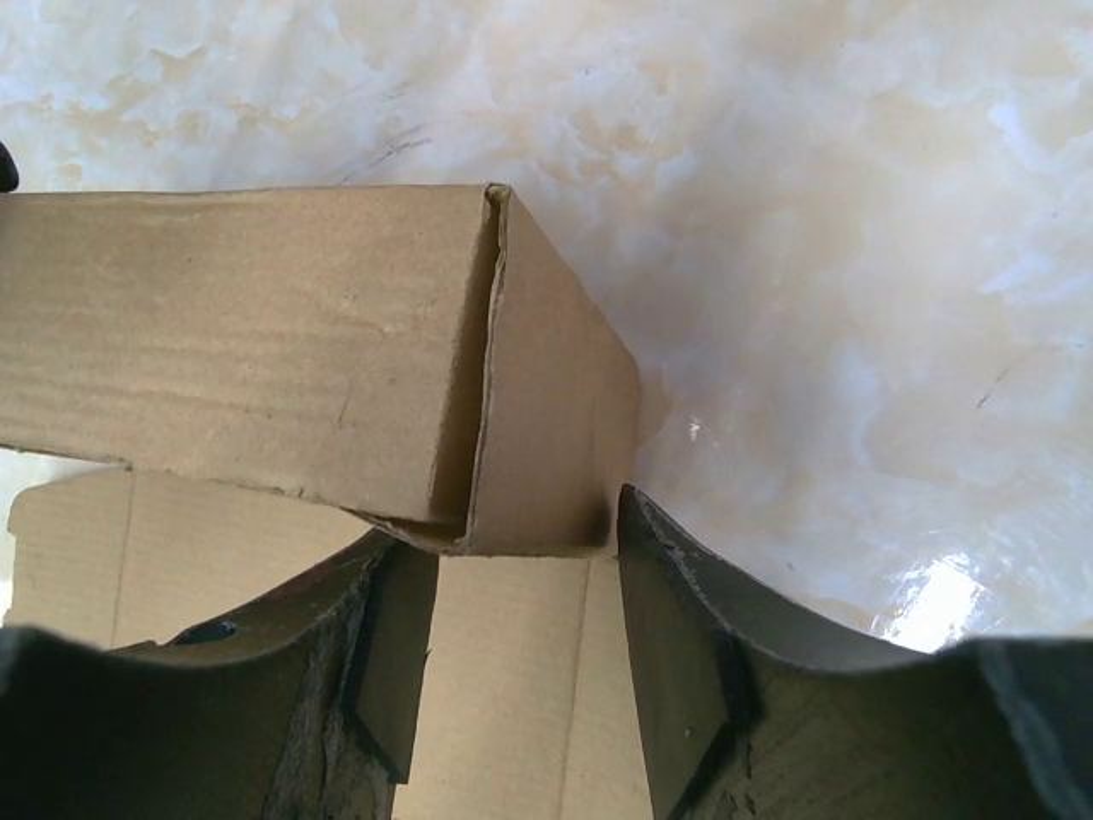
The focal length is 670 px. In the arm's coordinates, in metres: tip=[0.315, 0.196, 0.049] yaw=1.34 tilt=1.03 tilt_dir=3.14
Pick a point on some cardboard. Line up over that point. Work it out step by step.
Cardboard: pixel (388, 354)
Spot straight below the gripper: (529, 506)
Error right in the image ≈ 0.000 m
Error up in the image ≈ 0.023 m
Image right, in the arm's axes = (cos(yaw), sin(yaw)) = (cos(1.34), sin(1.34)) = (0.229, 0.973)
Image up, in the arm's axes = (-sin(yaw), cos(yaw)) = (-0.973, 0.229)
Move = error right × image right + error up × image up = 0.000 × (0.229, 0.973) + 0.023 × (-0.973, 0.229) = (-0.022, 0.005) m
Goal = tip + move = (0.315, 0.196) + (-0.022, 0.005) = (0.293, 0.201) m
Length of the move = √((-0.022)² + 0.005²) = 0.023 m
Lined up to begin with (within 0.02 m)? 0.023 ≥ 0.02, so no
